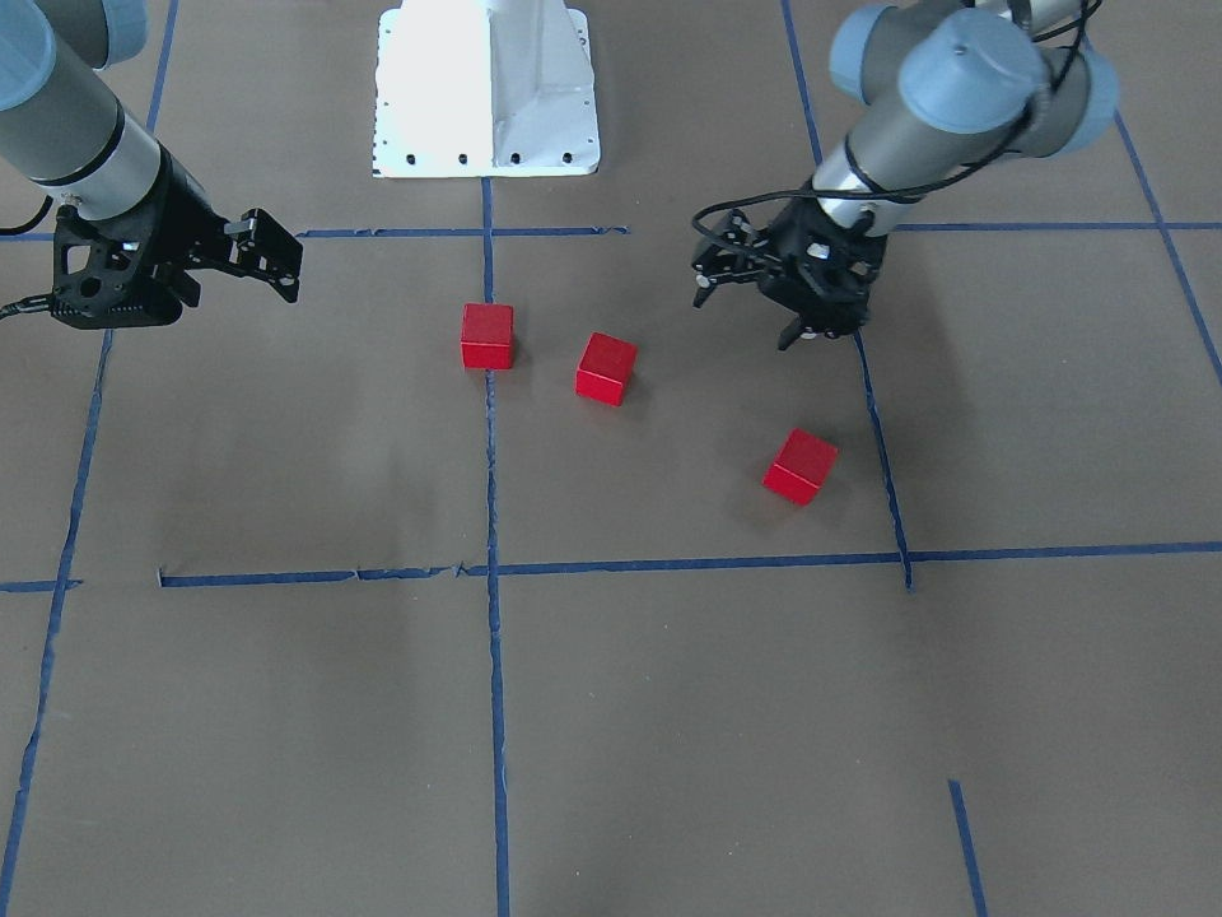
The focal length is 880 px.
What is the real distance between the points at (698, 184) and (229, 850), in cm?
84.3
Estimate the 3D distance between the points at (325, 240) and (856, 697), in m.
0.727
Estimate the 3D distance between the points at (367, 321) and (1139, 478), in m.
0.822
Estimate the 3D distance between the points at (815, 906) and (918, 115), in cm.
61.4
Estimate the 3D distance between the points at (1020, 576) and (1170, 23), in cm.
87.4
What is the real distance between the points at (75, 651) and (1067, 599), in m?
0.926
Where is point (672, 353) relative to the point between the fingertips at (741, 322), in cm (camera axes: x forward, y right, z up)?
11.2, -5.0, -1.5
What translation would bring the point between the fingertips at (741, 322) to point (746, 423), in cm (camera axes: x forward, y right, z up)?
8.4, 2.3, -9.1
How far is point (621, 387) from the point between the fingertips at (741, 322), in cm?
13.6
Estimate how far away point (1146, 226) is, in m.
1.047
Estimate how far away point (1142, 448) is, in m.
0.920
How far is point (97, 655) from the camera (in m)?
0.785
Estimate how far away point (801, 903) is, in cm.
72.8
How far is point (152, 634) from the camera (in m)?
0.795
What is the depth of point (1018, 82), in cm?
54.4
